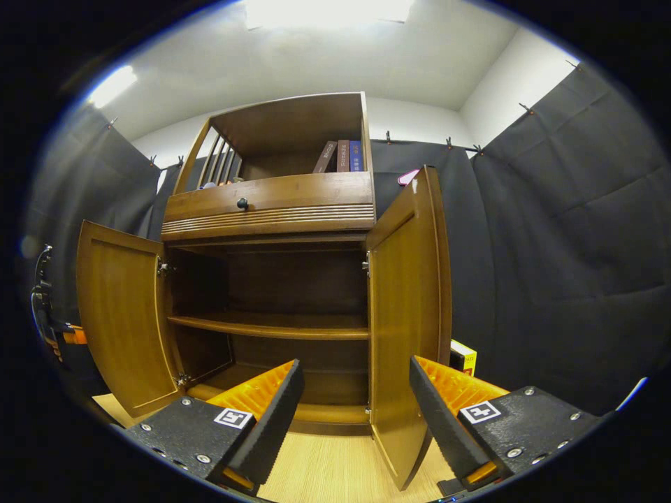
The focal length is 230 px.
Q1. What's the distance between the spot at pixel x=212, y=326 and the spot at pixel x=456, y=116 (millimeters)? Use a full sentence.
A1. distance from the spot at pixel x=212, y=326 to the spot at pixel x=456, y=116 is roughly 3174 millimeters

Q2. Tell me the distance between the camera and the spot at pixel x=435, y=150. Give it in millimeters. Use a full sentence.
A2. The spot at pixel x=435, y=150 appears at a camera distance of 1180 millimeters.

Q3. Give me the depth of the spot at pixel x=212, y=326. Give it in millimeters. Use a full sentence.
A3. Looking through the camera, the spot at pixel x=212, y=326 is about 478 millimeters away.

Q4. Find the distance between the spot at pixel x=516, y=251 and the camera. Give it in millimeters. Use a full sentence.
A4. Relative to the camera, the spot at pixel x=516, y=251 sits at a depth of 834 millimeters.

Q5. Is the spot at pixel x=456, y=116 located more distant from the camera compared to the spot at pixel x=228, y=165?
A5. yes

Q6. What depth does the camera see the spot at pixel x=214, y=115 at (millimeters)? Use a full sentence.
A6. The spot at pixel x=214, y=115 appears at a camera distance of 670 millimeters.

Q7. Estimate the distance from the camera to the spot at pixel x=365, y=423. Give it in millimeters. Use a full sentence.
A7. The image puts the spot at pixel x=365, y=423 at a depth of 414 millimeters.

